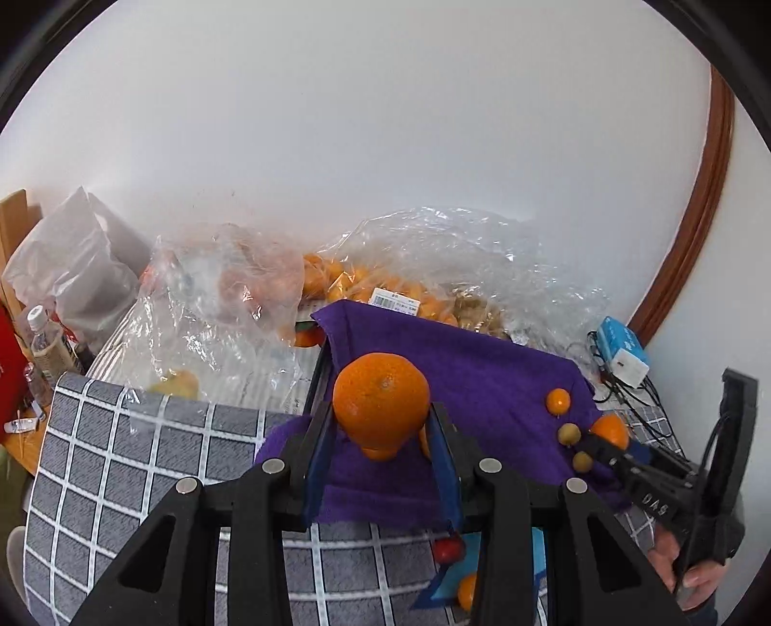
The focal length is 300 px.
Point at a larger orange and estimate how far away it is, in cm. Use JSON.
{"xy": [381, 396], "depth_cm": 10.4}
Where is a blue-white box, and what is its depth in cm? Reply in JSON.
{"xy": [619, 346], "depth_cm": 40.6}
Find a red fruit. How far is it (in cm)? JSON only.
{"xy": [448, 551], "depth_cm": 15.9}
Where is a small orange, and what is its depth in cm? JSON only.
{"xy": [608, 426], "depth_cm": 18.2}
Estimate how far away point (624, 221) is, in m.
0.390
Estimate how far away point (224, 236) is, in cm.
25.8
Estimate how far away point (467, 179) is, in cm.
36.0
